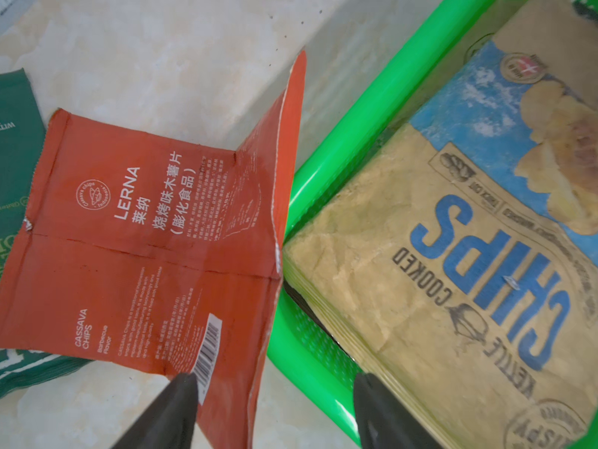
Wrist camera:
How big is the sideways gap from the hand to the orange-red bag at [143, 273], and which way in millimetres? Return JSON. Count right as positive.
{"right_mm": -108}
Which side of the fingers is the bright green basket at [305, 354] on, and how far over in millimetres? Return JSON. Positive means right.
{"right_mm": 23}
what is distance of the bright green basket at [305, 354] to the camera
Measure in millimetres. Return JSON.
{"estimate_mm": 151}
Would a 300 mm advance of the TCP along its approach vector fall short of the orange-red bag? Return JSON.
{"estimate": false}
